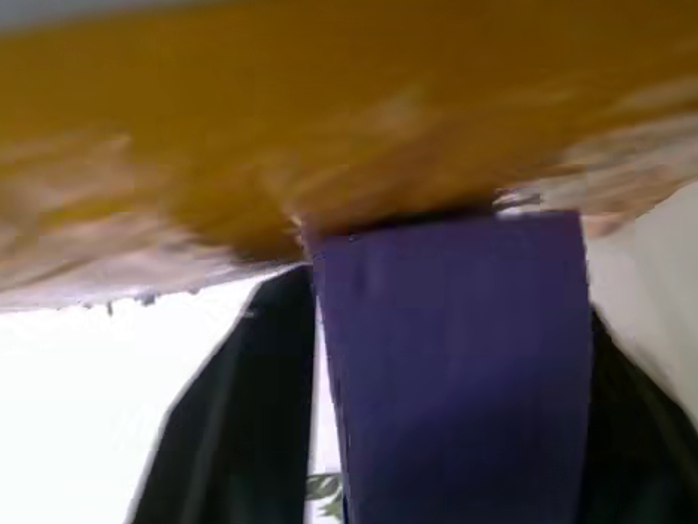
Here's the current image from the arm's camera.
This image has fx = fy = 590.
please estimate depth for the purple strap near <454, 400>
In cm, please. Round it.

6 cm.

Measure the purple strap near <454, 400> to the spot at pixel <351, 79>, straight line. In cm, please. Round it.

4 cm.

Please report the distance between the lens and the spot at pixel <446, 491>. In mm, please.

66 mm.

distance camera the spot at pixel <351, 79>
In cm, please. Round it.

4 cm.

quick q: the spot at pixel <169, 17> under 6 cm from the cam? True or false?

True.

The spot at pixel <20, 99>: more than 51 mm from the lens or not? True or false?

False.

